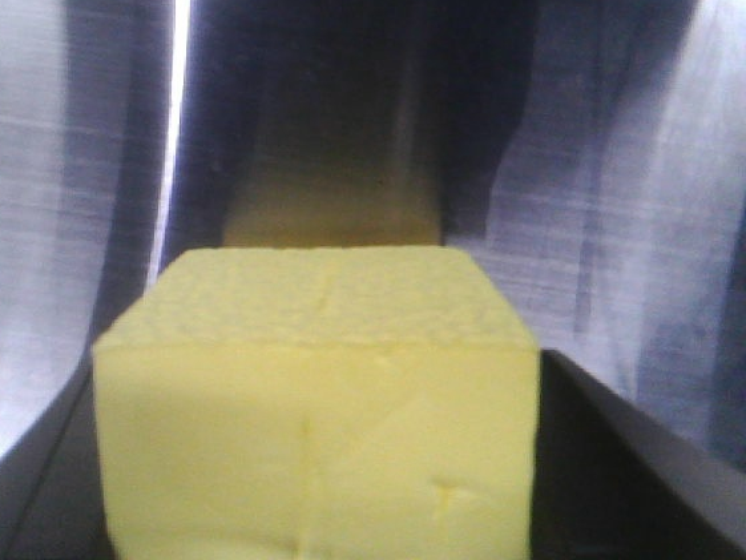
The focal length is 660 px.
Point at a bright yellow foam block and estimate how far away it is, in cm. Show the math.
Location: (303, 403)
Endpoints: (96, 403), (536, 403)
Span in the image = 536 - 96 = 440 px
True span: about 4.9 cm
Distance from the camera = focal length * true span / span in the image = 660 * 4.9 / 440 = 7.4 cm
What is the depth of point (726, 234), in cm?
15.1
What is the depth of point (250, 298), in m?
0.088
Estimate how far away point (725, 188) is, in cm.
15.0
